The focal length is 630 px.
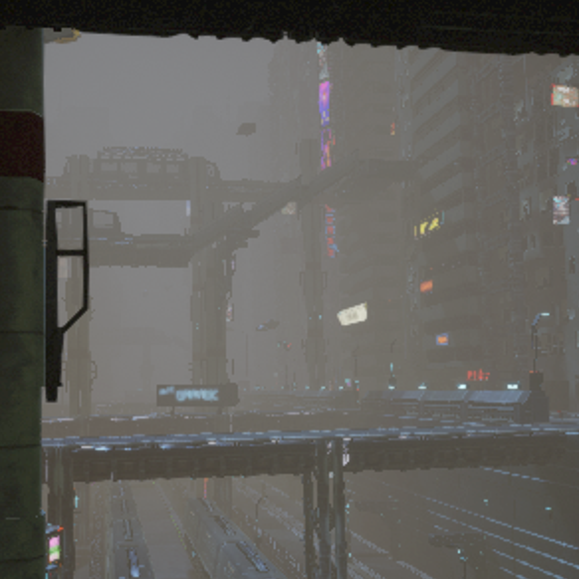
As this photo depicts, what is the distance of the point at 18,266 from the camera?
32.0 feet

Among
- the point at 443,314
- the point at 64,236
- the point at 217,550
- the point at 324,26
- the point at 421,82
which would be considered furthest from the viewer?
the point at 421,82

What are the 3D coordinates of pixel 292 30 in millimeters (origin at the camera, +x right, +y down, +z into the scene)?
(-55, -3973, 10444)

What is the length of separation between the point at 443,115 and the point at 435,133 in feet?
5.93

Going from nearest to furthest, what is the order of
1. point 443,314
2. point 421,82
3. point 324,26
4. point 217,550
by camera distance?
1. point 324,26
2. point 217,550
3. point 443,314
4. point 421,82

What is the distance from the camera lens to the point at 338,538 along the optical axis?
3203cm

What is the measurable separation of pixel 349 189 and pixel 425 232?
13.4 m

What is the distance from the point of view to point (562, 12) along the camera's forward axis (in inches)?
425

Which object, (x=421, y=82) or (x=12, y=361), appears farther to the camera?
(x=421, y=82)

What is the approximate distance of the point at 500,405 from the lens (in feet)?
139

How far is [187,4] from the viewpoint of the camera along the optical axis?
9.47 metres

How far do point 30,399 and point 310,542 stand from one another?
2794cm

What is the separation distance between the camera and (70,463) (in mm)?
28915

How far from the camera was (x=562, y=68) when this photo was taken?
57.5 metres

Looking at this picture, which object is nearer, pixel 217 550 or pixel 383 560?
pixel 217 550

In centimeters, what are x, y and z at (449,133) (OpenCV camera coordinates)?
(1500, -1493, 6785)

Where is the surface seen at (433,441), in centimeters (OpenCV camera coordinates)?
(712, 795, 3365)

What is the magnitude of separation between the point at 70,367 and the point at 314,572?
42784 mm

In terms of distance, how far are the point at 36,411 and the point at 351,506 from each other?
58208 mm

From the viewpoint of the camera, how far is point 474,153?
64838 mm

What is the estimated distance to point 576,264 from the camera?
180 ft

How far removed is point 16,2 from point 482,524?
42.2 metres
